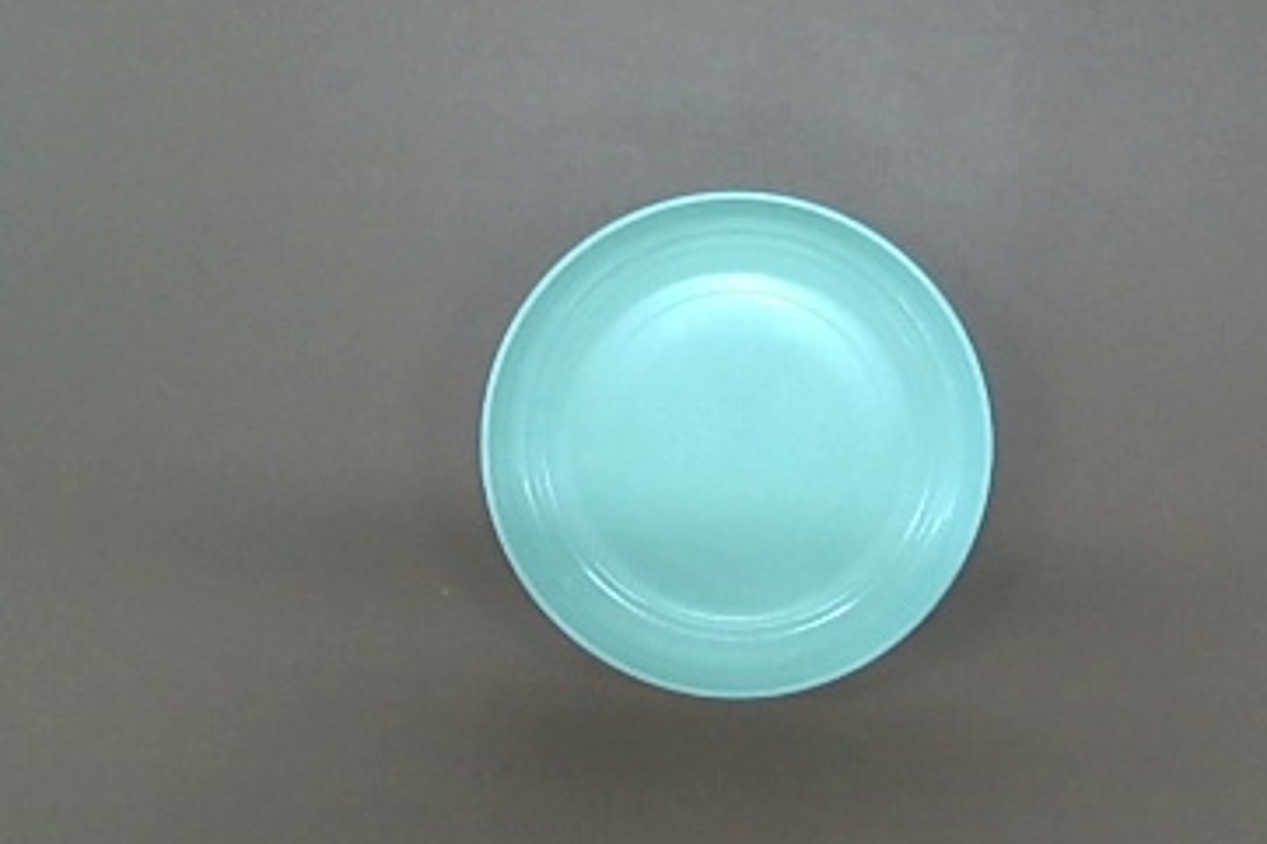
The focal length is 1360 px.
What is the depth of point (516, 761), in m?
0.564
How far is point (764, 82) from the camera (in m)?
0.539
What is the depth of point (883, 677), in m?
0.558
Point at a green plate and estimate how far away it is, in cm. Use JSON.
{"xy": [740, 418], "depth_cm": 54.3}
